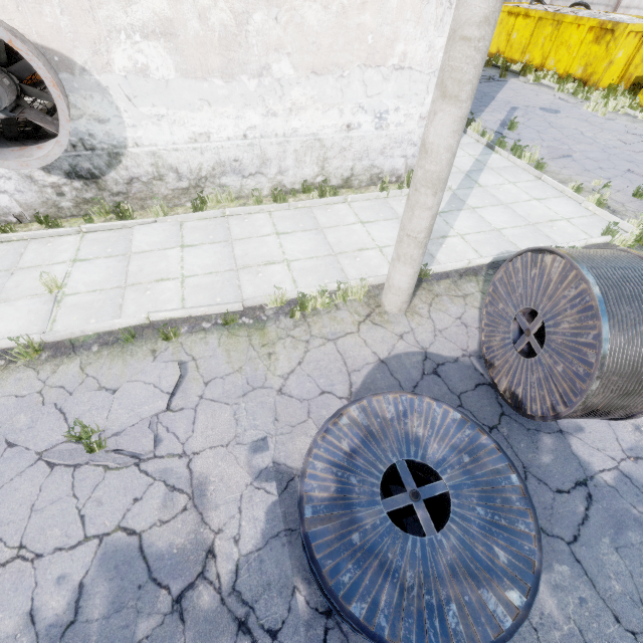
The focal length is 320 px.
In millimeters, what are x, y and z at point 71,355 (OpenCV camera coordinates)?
(-3725, 502, 4797)

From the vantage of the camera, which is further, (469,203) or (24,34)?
(469,203)

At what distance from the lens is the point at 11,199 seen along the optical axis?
6.68 meters

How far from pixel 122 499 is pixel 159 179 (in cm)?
647

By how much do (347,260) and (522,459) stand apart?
438 centimetres

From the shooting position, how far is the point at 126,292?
5.72 m

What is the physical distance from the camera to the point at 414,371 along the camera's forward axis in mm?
4805

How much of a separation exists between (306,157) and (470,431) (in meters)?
7.03

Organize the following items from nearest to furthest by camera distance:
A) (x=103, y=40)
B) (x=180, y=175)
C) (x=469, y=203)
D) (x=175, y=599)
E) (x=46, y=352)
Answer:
(x=175, y=599) < (x=46, y=352) < (x=103, y=40) < (x=180, y=175) < (x=469, y=203)

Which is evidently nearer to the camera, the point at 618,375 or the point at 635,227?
the point at 618,375

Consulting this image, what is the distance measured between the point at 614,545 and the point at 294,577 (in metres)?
3.38

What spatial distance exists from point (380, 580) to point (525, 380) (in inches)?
113

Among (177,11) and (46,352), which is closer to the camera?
(46,352)

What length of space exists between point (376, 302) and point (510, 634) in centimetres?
433

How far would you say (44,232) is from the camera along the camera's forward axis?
665cm

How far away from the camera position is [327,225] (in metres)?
7.40

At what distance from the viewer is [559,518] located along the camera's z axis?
11.7ft

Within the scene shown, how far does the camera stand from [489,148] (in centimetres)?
1095

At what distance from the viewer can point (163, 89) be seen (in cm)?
610

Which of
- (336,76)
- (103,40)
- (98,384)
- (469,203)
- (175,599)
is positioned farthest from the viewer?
(469,203)

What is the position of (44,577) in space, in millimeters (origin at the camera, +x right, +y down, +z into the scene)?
(-2658, 2456, 3088)

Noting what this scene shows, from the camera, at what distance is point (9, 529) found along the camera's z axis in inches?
131

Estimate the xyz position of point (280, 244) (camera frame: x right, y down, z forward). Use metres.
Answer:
(-0.87, -1.64, 6.84)
